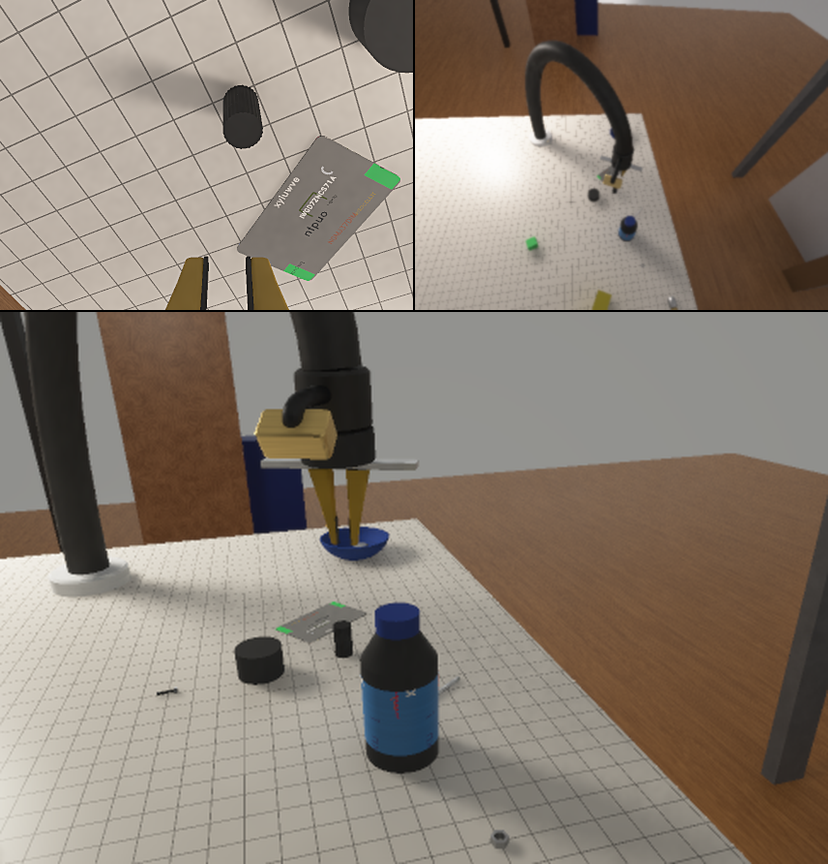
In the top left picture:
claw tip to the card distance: 13.3 cm.
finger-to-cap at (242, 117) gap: 7.9 cm.
